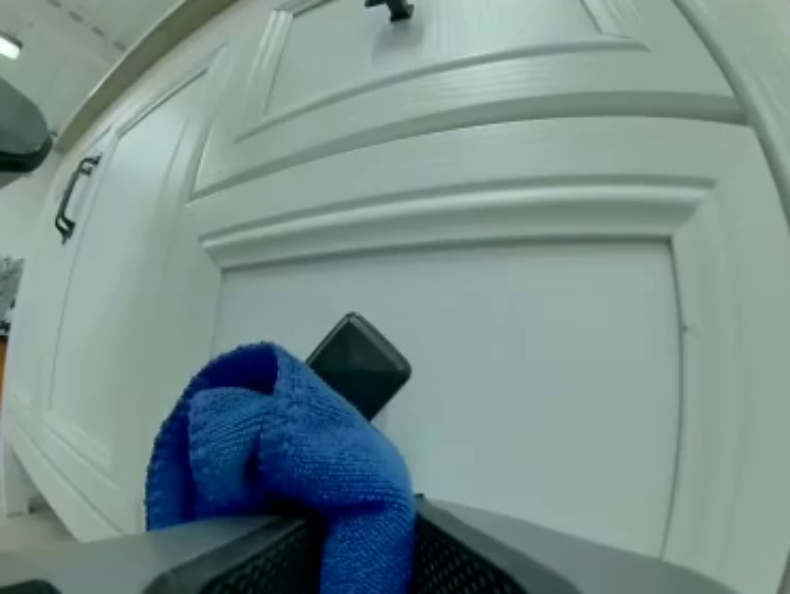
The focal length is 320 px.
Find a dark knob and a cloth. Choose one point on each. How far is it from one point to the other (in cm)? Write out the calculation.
Dark knob: pixel (359, 362), depth ~ 9.9 cm
Cloth: pixel (295, 483), depth ~ 8.0 cm
Difference across the image ~ 3.5 cm
Depth difference = 9.9 - 8.0 = 1.9 cm
Distance = sqrt(difference across the image**2 + depth difference**2) = sqrt(3.5**2 + 1.9**2) = 4.0 cm
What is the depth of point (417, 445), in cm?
10.8
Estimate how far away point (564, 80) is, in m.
0.097
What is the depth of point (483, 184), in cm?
10.5
